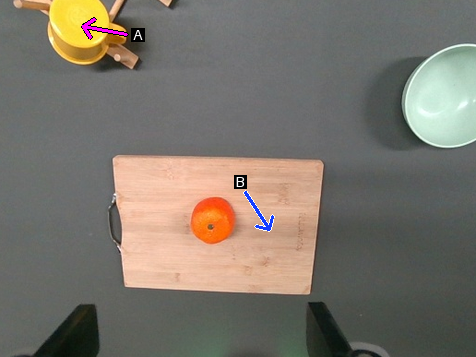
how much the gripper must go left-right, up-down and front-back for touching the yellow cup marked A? 15.9 cm to the left, 23.5 cm up and 27.9 cm forward.
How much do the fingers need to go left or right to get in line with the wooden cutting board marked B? 8.2 cm to the right.
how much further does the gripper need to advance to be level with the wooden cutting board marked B 42.4 cm.
